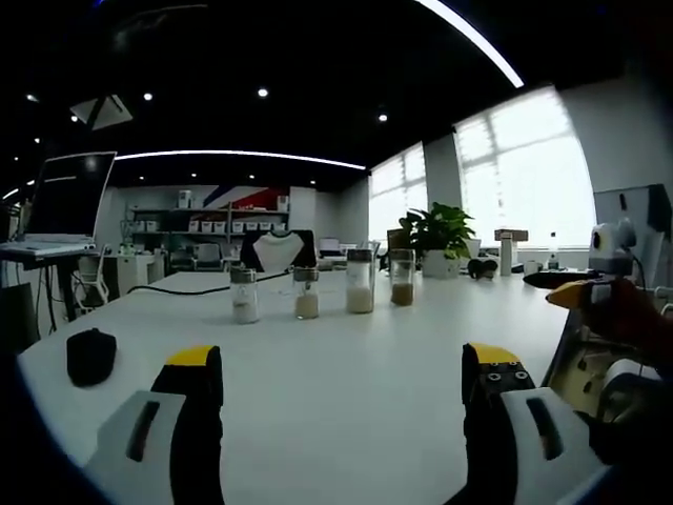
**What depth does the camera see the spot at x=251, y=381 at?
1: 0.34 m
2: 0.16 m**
2

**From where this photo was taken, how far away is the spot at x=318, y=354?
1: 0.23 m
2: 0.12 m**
1

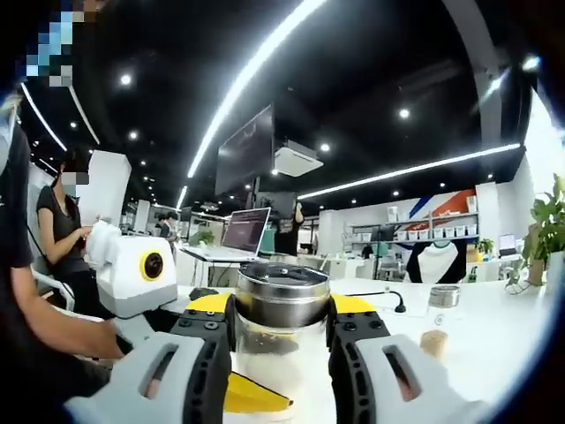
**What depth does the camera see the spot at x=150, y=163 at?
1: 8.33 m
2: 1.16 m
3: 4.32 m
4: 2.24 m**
3

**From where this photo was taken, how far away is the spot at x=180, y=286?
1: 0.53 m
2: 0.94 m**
1

